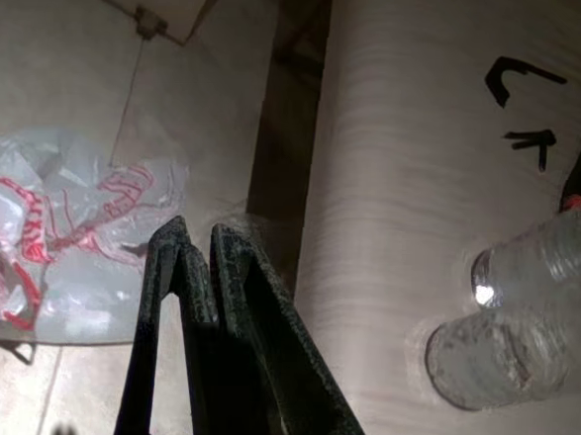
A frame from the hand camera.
the depth at the new bag seen at (36, 238) in centimeters? No need to be exact. 58 centimeters.
I want to know how far the spot at (207, 103) is from the camera. Measure in centimeters. No need to be exact. 100 centimeters.
Checking: how far is the spot at (31, 389) from my camera right now in centimeters? No need to be exact. 74 centimeters.
Please tell me whether the spot at (54, 378) or the spot at (440, 263) is farther from the camera. The spot at (54, 378).
Which sits closer to the camera, the spot at (203, 203) or the spot at (96, 243), in this frame? The spot at (96, 243).
What's the camera's distance to the spot at (407, 326) in centimeters? No need to be exact. 53 centimeters.
